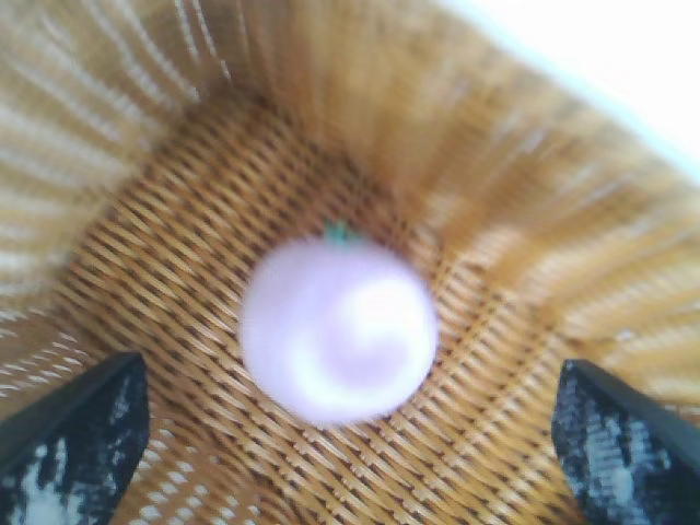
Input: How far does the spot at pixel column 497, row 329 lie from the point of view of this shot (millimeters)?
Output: 262 mm, roughly.
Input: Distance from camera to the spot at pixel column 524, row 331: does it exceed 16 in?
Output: nope
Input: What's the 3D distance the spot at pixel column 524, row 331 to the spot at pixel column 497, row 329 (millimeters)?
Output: Approximately 13 mm.
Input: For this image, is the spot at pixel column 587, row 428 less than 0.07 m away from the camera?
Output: nope
